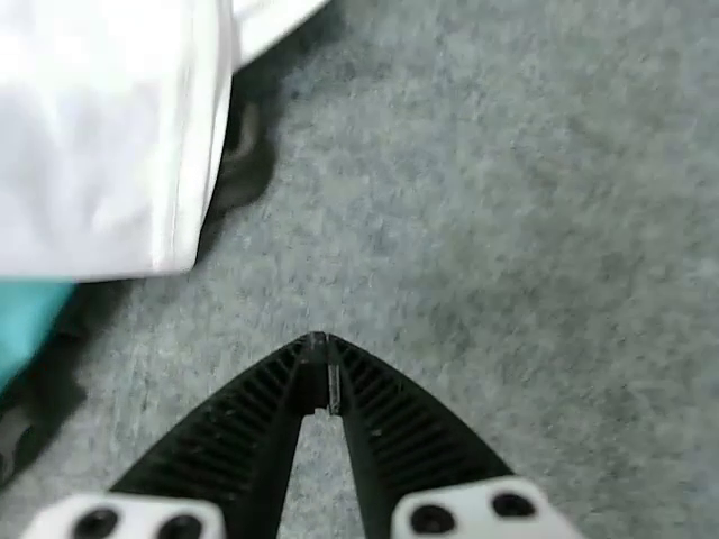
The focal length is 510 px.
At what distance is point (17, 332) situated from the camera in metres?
0.17

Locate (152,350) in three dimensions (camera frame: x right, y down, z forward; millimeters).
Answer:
(-76, 34, 200)

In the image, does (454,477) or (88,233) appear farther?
(88,233)

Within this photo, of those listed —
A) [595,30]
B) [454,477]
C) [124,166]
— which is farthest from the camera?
[595,30]

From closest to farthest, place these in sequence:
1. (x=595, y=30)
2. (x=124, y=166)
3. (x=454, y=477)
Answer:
(x=454, y=477)
(x=124, y=166)
(x=595, y=30)

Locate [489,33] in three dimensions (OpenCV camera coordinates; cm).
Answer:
(5.9, -9.6, 21.5)

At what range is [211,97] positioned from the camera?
0.574 feet

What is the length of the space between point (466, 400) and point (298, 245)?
0.09 metres

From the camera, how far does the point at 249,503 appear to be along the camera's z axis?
0.260 ft

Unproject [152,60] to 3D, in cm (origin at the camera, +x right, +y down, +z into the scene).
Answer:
(-6.4, -6.6, 16.7)

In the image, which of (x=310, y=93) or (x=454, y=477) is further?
(x=310, y=93)

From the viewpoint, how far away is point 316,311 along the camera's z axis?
7.92 inches

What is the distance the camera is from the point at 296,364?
0.385ft

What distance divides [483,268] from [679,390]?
87 millimetres

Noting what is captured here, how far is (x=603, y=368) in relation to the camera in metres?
0.20

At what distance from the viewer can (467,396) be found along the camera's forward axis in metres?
0.20

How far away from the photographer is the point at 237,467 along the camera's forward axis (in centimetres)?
8.6

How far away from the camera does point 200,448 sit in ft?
0.29

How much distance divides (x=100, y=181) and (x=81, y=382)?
82 mm

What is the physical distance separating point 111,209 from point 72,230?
0.046 ft

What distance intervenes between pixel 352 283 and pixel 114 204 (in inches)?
3.55

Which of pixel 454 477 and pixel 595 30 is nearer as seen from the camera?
pixel 454 477

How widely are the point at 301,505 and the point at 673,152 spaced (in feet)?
0.67
